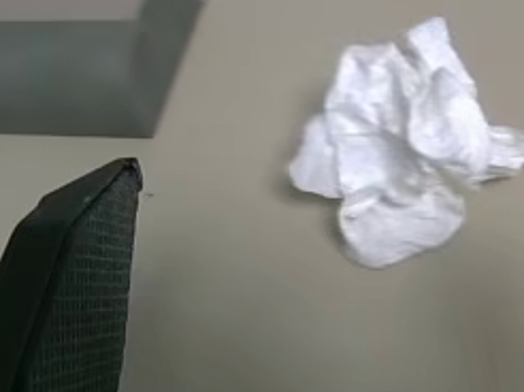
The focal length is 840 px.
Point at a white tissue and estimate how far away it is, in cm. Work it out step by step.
Pixel: (401, 135)
Edges: (339, 62), (461, 224)
Span in pixels = √((461 - 339)² + (224 - 62)²) = 203 px
Actual span ≈ 4.8 cm
Depth = focal length × actual span / span in pixels = 840 × 4.8 / 203 = 19.9 cm
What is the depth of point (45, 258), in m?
0.095
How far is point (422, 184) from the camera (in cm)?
19.7
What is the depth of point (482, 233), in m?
0.196
